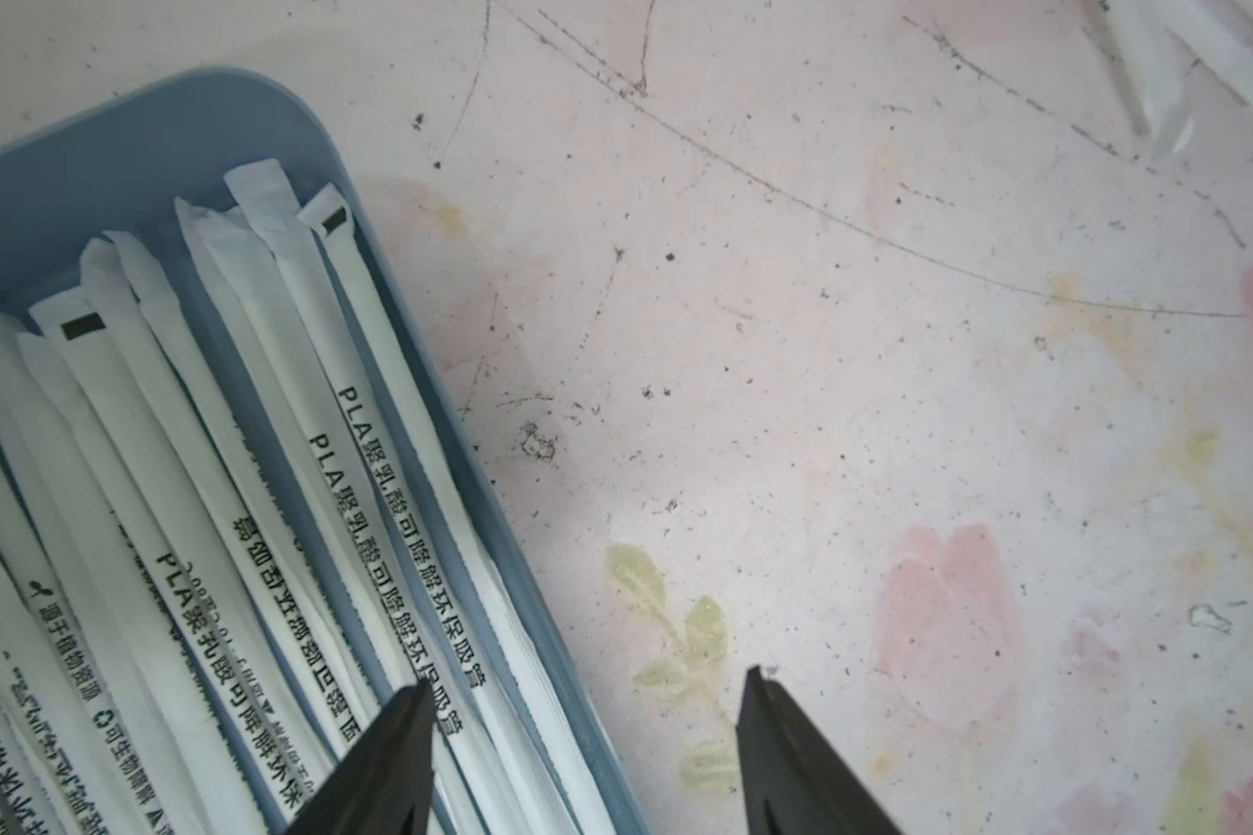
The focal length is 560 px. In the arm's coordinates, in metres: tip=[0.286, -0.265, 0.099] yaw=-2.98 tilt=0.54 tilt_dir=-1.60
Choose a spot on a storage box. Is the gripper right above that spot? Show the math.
Storage box: pixel (147, 138)
Going straight down, the gripper lands at: (563, 593)
Error right in the picture ≈ -0.102 m
Error up in the picture ≈ 0.114 m
Picture right, in the arm's axes = (cos(yaw), sin(yaw)) = (cos(-2.98), sin(-2.98)) = (-0.987, -0.161)
Picture up, in the arm's axes = (-sin(yaw), cos(yaw)) = (0.161, -0.987)
Move = error right * picture right + error up * picture up = -0.102 * (-0.987, -0.161) + 0.114 * (0.161, -0.987) = (0.119, -0.096) m
Target = tip + move = (0.286, -0.265) + (0.119, -0.096) = (0.405, -0.361) m
Length of the move = sqrt(0.119^2 + (-0.096)^2) = 0.153 m
Lined up (within 0.02 m)? 0.153 >= 0.02, so no
